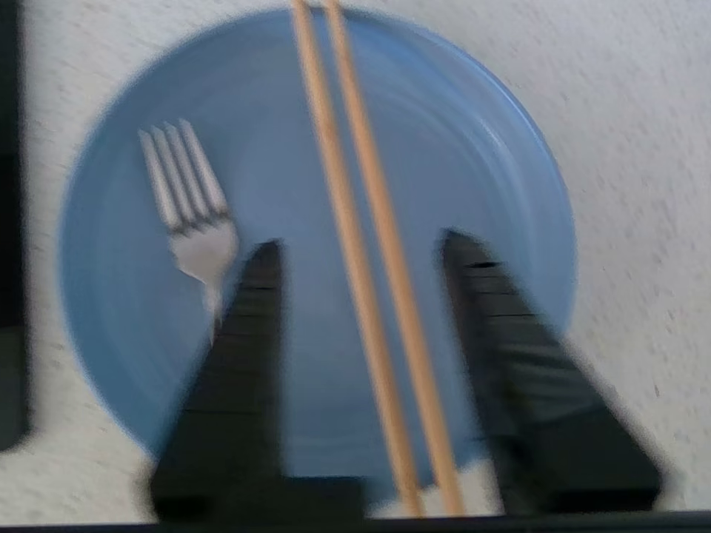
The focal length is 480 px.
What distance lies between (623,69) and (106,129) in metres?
0.239

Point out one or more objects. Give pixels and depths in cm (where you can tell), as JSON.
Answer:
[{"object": "plate", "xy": [477, 149], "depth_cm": 21.8}, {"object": "chopsticks", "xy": [340, 188]}, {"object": "fork", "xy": [194, 215], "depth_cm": 20.1}]

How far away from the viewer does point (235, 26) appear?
0.673ft

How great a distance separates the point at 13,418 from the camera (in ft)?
0.598

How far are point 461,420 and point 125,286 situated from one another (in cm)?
14.4

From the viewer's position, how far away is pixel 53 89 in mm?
213

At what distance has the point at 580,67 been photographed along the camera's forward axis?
9.44 inches

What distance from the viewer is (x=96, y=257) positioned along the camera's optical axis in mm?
183

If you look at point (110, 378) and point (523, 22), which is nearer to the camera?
point (110, 378)

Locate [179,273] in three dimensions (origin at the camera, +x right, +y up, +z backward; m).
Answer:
(-0.075, -0.003, -0.198)

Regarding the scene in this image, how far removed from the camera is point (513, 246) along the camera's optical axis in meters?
0.211

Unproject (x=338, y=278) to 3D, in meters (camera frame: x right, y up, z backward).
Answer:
(-0.008, -0.005, -0.208)

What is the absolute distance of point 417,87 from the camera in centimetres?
21.9

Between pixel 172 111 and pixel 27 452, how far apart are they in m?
0.155

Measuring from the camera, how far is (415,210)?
0.702 feet

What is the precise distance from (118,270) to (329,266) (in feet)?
0.287
